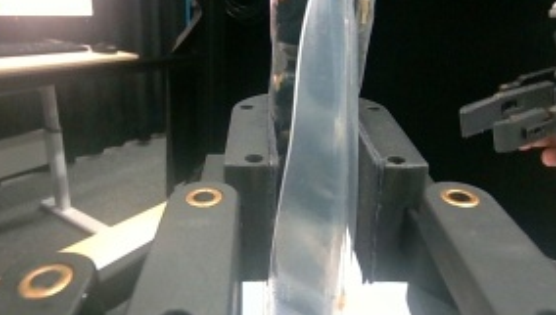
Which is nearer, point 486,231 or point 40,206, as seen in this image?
point 486,231

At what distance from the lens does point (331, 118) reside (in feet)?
0.259

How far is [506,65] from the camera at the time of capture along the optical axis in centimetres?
102.2

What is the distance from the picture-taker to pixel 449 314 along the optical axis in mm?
72

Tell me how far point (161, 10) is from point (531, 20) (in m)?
2.041

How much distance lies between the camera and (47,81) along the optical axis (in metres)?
1.107

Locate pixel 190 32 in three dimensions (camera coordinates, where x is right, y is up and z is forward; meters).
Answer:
(-0.301, 0.434, 1.450)

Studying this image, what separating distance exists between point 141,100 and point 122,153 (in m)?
0.334

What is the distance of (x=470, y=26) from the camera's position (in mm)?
1038

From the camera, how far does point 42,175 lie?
221.7 cm

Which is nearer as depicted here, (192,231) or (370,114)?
(192,231)

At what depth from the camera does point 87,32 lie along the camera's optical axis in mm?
2024

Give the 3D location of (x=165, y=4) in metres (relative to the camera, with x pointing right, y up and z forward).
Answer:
(-0.666, 0.906, 2.471)

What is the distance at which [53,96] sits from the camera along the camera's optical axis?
1.621 m

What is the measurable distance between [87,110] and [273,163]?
7.930 ft

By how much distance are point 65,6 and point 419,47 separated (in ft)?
4.289

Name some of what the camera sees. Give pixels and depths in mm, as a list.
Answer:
- bag (318,153): 81 mm

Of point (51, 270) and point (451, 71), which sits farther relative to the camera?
point (451, 71)
